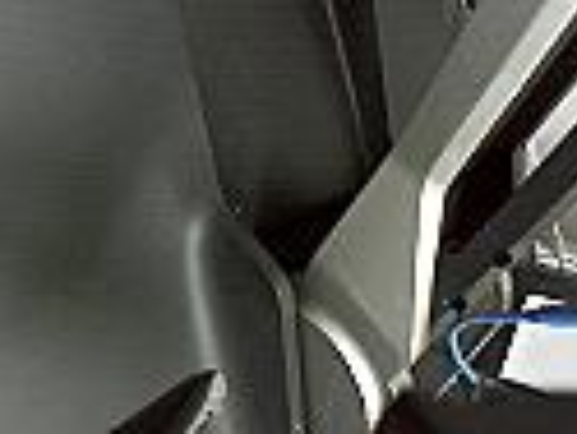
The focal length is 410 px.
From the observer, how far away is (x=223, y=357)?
251mm

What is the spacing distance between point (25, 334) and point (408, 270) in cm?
18.6

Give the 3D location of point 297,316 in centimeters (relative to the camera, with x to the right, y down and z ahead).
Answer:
(0.5, 5.9, 24.6)

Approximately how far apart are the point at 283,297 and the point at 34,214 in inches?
5.20

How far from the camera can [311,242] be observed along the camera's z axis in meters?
0.310

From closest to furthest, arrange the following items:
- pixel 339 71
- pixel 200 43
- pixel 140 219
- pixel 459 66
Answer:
pixel 459 66
pixel 140 219
pixel 200 43
pixel 339 71

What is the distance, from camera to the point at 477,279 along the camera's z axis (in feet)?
0.650

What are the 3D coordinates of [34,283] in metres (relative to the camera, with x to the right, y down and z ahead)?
(-0.118, 0.031, 0.185)

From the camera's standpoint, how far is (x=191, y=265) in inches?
9.40

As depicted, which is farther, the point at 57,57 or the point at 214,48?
the point at 214,48

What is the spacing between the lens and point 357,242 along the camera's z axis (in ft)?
0.736

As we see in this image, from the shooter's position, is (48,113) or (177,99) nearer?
(48,113)

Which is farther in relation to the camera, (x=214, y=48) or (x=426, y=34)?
(x=426, y=34)

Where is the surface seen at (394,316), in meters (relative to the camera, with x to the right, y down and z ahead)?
(0.056, 0.052, 0.220)

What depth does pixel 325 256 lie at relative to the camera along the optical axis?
23.7 cm

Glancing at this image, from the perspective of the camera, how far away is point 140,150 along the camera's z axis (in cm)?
22.1

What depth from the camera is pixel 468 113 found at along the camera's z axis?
0.179 metres

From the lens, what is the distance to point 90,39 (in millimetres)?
203

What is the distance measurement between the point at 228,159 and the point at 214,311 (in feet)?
0.372

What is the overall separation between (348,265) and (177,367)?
115mm

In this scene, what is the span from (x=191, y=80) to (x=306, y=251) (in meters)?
0.136

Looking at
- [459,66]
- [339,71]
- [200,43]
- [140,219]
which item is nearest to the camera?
[459,66]

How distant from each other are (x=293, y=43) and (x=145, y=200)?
20.2 centimetres
